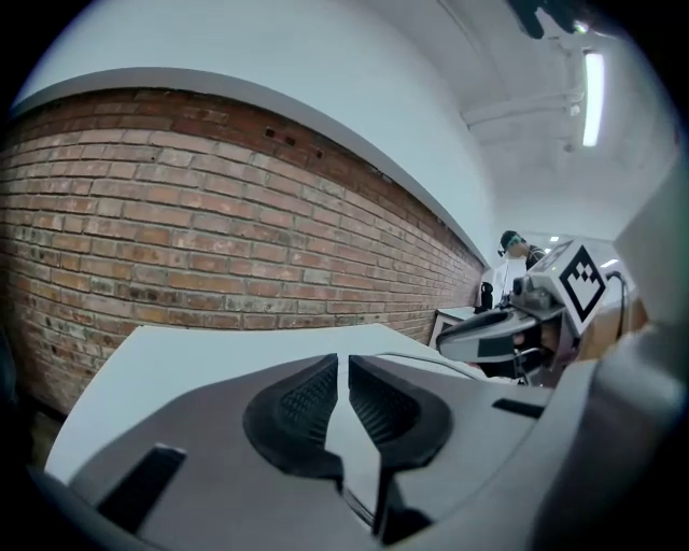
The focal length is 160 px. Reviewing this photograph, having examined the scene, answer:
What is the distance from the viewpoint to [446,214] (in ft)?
3.13

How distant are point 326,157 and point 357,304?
0.65 m

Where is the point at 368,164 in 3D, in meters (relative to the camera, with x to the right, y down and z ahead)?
(0.118, -0.527, 0.681)

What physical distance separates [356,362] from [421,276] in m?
1.11

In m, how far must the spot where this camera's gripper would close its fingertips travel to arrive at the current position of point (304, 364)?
0.04

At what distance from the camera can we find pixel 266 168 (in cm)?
45.6

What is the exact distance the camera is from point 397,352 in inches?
18.02

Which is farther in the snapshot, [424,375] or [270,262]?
[270,262]

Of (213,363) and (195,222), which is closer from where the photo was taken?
(213,363)

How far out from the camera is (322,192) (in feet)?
1.91

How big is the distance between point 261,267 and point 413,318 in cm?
103.7

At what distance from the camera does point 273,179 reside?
47.7 cm

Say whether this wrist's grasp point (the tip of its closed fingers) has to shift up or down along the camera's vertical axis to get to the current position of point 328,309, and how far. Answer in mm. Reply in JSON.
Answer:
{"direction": "down", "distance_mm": 90}

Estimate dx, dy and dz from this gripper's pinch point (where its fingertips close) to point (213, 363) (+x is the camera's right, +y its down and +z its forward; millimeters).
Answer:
(-260, 118, 135)

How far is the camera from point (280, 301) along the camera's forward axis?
21.64 inches

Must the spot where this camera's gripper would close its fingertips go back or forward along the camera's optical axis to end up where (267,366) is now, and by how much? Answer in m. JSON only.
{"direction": "forward", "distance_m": 0.183}

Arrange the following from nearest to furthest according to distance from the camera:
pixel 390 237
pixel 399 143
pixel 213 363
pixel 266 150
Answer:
pixel 213 363
pixel 266 150
pixel 399 143
pixel 390 237

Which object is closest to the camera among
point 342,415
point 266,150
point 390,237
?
point 342,415

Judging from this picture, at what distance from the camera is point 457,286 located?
157.4 cm

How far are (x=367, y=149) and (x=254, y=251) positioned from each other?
1.855ft

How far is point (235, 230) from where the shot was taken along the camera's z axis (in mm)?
439

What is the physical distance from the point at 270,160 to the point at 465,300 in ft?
8.11

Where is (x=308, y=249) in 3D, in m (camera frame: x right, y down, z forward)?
(-0.128, -0.096, 0.584)

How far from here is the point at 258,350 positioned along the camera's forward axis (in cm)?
33.8

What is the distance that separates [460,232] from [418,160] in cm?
84.5

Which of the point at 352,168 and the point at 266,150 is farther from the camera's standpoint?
the point at 352,168

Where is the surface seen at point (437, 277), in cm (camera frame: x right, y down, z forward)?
(76.9, 1.5, 123.1)
